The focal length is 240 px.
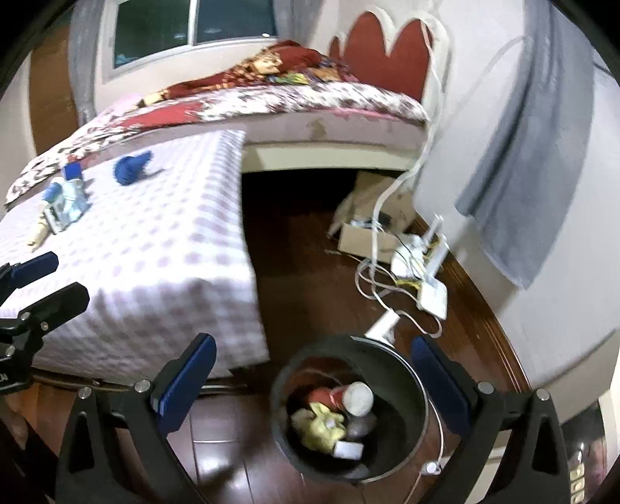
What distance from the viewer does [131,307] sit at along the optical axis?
0.182 meters

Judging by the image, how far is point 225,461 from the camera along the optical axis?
1.236ft

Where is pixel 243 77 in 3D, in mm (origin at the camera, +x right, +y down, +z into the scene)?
(-424, -1177, 1088)

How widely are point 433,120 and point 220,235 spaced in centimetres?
89.7

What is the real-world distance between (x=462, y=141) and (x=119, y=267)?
37.40 inches

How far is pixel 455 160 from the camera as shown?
2.249ft

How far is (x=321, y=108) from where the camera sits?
626 mm

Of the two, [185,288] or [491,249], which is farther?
[491,249]

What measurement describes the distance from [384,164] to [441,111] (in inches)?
13.17

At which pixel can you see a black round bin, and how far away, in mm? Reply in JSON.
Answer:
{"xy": [403, 437], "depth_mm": 306}

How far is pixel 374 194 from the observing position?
3.114 feet

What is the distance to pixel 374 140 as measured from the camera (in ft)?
2.411

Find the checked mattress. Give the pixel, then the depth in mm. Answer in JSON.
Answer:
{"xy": [155, 267], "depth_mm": 187}

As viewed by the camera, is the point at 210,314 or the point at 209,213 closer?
the point at 210,314

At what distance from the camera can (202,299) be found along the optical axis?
0.673ft

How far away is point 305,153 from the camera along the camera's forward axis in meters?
0.725

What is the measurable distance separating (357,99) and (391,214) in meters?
0.504

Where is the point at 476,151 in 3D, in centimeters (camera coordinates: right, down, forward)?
(54.2, -38.2, 58.2)
